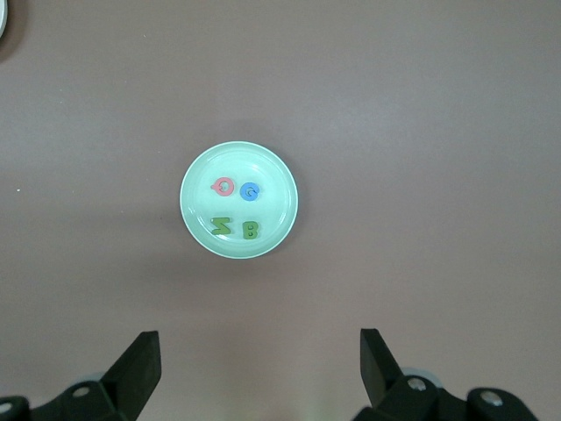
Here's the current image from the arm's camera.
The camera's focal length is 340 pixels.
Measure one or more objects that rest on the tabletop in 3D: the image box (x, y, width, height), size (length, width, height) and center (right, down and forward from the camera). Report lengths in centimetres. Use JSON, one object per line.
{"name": "mint green plate", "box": [180, 141, 118, 118], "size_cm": [19.5, 19.3, 2.1], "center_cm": [-7.0, -1.7, 58.5]}

